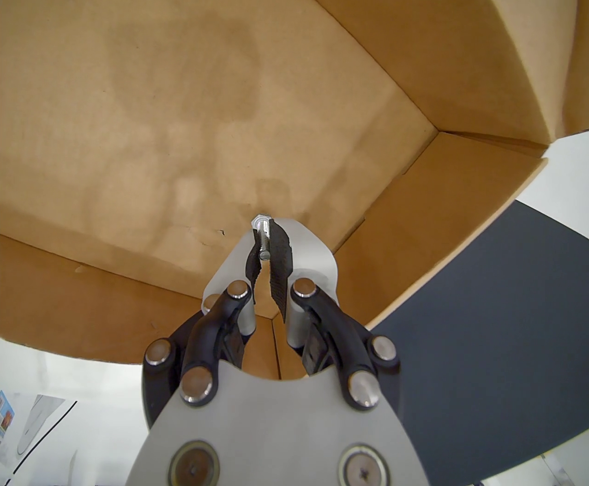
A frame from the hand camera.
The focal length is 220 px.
What's the distance to the small metal bolt at pixel x=262, y=235 from the camera position? Measure in centimetres. Approximately 12.9 centimeters
So how far away from us is the surface at x=307, y=111 in this picture? Measure in centimetres. Approximately 11.9 centimeters
Given 8 centimeters, is the surface at x=431, y=196 nearer the camera than that? No
The surface at x=261, y=374 — depth? Measure in centimetres. Approximately 16.7 centimeters
Distance of the surface at x=363, y=174 from the lens? Measure in centimetres. Approximately 14.8 centimeters
distance camera the surface at x=477, y=75
Measure in centimetres. Approximately 8.2 centimeters
Along the viewing direction, how far away is the surface at x=472, y=144? Measure in centimetres. Approximately 12.0 centimeters
